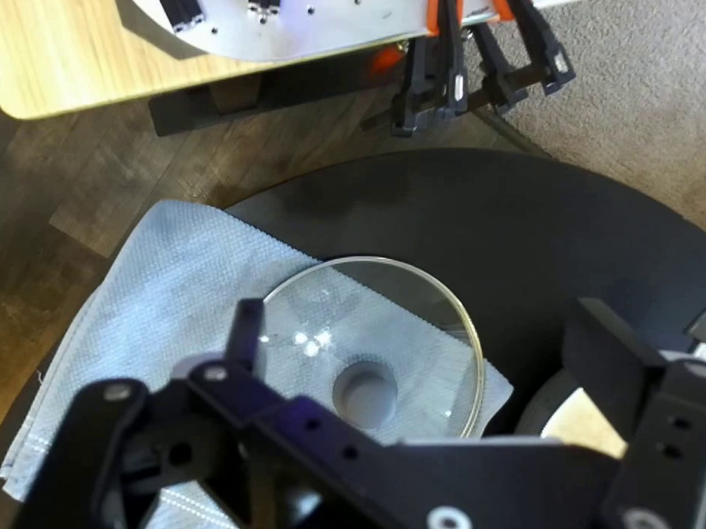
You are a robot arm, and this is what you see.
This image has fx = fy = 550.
I need to know if pixel x=285, y=60 is closer than 30 cm to the camera. (Y/N)
=> N
Which one is farther, camera-wise: pixel x=101, y=395 or pixel x=227, y=252? Reply in plain English.
=> Of pixel x=101, y=395 and pixel x=227, y=252, the more distant from the viewpoint is pixel x=227, y=252.
Tell me the distance from the camera to pixel x=373, y=253. Reply in plain English.
=> In this image, the depth of pixel x=373, y=253 is roughly 56.2 cm.
I need the actual distance from pixel x=101, y=395 to pixel x=373, y=253, not the on-screen one. Reply in plain English.
=> Pixel x=101, y=395 and pixel x=373, y=253 are 46.7 cm apart.
Where along the depth axis is pixel x=119, y=428, counting from the camera? Reply in plain English.
=> The picture puts pixel x=119, y=428 at a depth of 9.4 cm.
Which sits in front relative to the camera, pixel x=573, y=175 or pixel x=196, y=31? Reply in plain English.
=> Between pixel x=573, y=175 and pixel x=196, y=31, the one closer to the camera is pixel x=196, y=31.
Roughly how far is pixel x=196, y=31 from pixel x=119, y=428 in the actual scene? Reply in plain English.
=> Going straight from pixel x=196, y=31 to pixel x=119, y=428 covers 42.0 cm.
